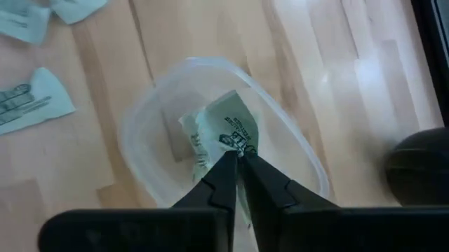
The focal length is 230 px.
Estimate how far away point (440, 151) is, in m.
0.19
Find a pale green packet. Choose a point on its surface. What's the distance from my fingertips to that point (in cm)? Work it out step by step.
Where the fingertips would meet: pixel (245, 163), depth: about 10.9 cm
Pale green packet: pixel (36, 101), depth: about 14.4 cm
Ahead = object depth - fingertip depth = 14.4 - 10.9 = 3.5 cm
Right of the fingertips: about -12.9 cm
Down from the fingertips: about -3.3 cm
Total distance = sqrt(ahead^2 + right^2 + down^2) = sqrt(3.5^2 + (-12.9)^2 + (-3.3)^2) = 13.8 cm
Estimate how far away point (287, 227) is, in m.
0.06
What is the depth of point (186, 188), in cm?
17.8
